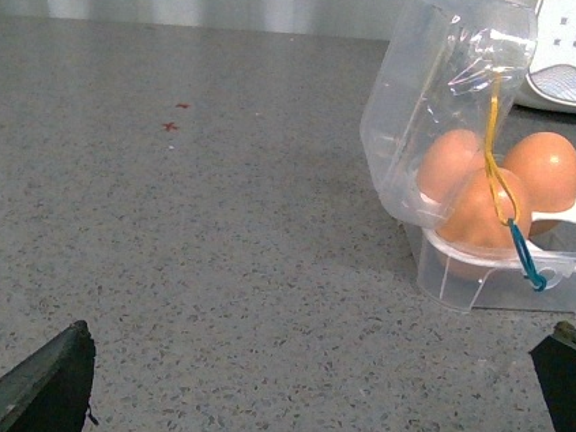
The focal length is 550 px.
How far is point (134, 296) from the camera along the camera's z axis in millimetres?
255

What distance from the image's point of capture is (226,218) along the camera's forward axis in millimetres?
321

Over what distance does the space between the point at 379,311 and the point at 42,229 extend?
18.7 cm

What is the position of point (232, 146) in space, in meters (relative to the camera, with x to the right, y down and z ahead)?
(-0.042, -0.052, 0.410)

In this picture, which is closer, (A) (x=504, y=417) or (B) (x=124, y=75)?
(A) (x=504, y=417)

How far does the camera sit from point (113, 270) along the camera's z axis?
270mm

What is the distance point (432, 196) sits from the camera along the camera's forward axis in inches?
9.99

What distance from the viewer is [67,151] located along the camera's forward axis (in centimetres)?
38.2

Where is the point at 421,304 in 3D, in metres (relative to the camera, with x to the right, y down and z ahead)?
(0.065, 0.043, 0.267)

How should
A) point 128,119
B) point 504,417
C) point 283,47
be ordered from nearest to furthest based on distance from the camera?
point 504,417 < point 128,119 < point 283,47

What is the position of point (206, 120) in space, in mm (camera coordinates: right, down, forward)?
(-68, -79, 451)

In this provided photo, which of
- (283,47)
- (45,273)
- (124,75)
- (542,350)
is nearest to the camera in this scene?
(542,350)

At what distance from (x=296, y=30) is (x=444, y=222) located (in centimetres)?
55.1

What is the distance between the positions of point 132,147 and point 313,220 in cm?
15.5

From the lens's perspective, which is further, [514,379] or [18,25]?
[18,25]

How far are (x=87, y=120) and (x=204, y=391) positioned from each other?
29.6 centimetres

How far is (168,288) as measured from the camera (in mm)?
262

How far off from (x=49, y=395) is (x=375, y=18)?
731 millimetres

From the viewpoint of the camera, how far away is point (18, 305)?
243 millimetres

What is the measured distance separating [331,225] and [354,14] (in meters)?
0.495

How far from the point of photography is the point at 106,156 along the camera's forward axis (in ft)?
1.249

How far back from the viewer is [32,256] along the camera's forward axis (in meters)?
0.275

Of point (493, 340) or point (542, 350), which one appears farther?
point (493, 340)
